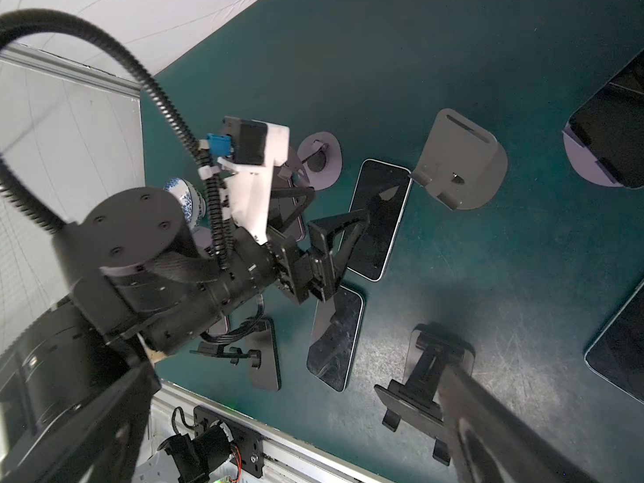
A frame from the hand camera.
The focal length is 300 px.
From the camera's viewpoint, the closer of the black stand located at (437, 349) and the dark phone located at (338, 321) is the black stand.
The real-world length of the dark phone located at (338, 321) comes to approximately 14.6 cm.
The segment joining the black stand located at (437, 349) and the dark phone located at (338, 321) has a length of 14.1 cm.
